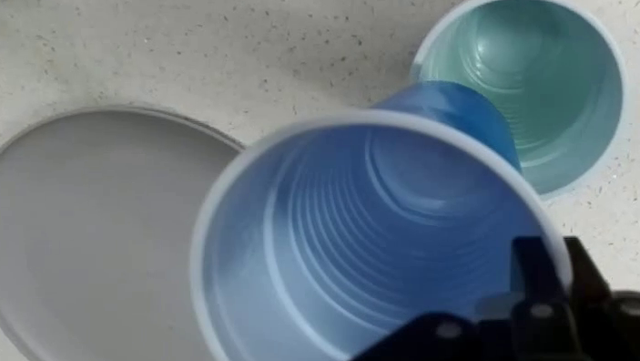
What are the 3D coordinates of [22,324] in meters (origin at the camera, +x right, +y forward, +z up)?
(-0.224, 0.549, -0.112)

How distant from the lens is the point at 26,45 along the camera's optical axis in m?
0.46

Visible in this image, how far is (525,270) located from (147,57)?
0.35m

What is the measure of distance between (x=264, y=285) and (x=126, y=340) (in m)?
0.37

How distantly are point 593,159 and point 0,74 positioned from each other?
1.254 ft

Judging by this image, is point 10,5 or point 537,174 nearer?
point 537,174

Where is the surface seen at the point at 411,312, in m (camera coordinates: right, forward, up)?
(0.030, 0.216, -0.043)

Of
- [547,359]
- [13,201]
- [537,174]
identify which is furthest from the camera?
[13,201]

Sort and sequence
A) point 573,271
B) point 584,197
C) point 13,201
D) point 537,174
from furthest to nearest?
point 13,201 → point 584,197 → point 537,174 → point 573,271

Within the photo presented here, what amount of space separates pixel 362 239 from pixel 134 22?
26.6 centimetres

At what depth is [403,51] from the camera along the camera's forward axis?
40.3 cm

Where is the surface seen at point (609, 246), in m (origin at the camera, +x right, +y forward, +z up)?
(0.191, 0.417, -0.043)

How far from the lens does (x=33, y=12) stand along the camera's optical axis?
45.2cm

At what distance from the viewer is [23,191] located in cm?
50.1

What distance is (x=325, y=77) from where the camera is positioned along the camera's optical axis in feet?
1.38

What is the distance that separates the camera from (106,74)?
458mm

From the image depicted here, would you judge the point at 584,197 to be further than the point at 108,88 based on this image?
No

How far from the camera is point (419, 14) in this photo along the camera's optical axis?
0.39m

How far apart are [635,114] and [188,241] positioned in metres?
0.31

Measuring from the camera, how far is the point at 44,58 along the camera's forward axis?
46.4 cm

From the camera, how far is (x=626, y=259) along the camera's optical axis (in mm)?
417

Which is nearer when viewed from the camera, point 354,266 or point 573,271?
point 573,271

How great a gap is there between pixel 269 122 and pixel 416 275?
0.767 ft
